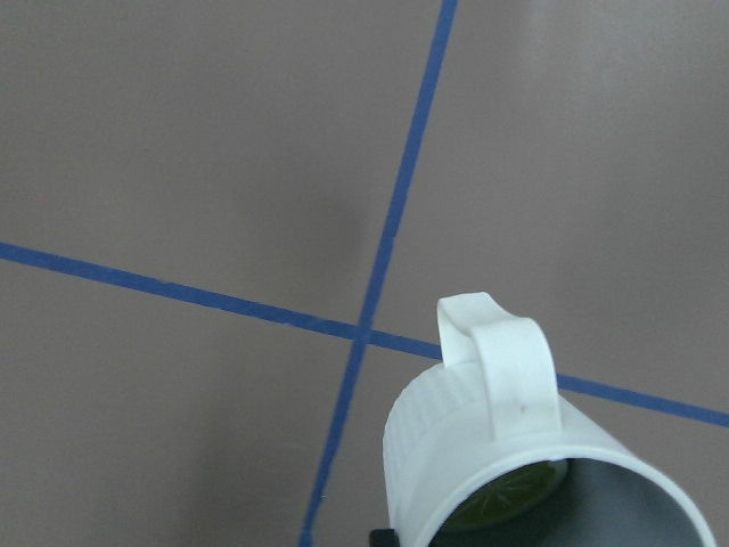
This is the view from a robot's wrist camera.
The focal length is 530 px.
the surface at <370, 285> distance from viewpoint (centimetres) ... 36
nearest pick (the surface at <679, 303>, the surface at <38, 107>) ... surface at <38, 107>
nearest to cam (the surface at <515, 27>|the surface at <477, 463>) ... surface at <477, 463>
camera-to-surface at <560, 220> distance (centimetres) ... 37
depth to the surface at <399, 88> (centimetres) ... 35
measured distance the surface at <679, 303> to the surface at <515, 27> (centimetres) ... 23
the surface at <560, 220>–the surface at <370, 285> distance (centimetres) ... 14
